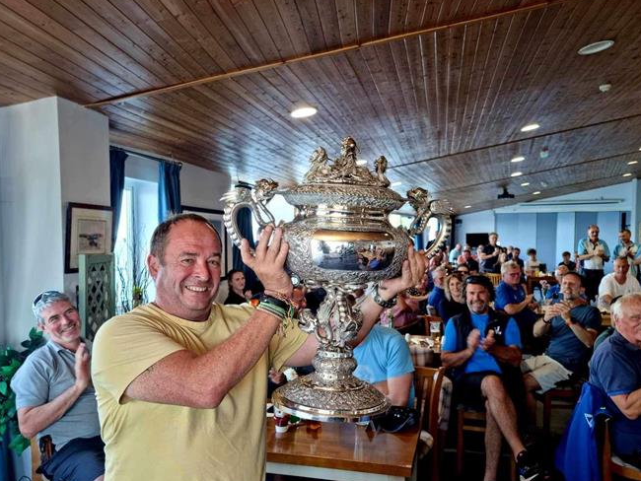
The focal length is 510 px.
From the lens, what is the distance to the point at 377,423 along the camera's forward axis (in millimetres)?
2406

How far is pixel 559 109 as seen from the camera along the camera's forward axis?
555 centimetres

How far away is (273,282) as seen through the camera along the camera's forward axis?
993 mm

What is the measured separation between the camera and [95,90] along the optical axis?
10.2ft

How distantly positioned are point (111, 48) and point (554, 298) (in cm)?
520

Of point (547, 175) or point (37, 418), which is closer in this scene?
point (37, 418)

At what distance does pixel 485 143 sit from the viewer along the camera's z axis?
6.75m

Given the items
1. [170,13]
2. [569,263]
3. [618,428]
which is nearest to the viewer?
[170,13]

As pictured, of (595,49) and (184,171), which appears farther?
(184,171)

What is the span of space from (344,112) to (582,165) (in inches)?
352

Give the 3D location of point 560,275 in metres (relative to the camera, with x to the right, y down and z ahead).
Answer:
(2.54, 0.37, 5.35)

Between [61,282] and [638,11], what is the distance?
4.07 meters

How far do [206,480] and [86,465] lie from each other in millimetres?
1618

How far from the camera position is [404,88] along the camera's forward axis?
3812 millimetres

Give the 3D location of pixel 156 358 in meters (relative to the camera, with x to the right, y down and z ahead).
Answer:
(-0.35, 0.25, 1.07)

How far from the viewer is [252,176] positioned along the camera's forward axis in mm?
7193

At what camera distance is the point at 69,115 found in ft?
10.8

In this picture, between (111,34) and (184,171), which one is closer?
(111,34)

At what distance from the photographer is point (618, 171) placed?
13.7 metres

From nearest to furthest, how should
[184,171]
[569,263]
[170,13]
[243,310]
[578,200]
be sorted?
[243,310] < [170,13] < [184,171] < [569,263] < [578,200]

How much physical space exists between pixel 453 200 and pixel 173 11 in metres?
12.9

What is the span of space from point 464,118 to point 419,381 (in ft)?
9.78

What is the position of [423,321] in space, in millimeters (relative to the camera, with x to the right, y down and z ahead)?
(1126, 889, 5505)
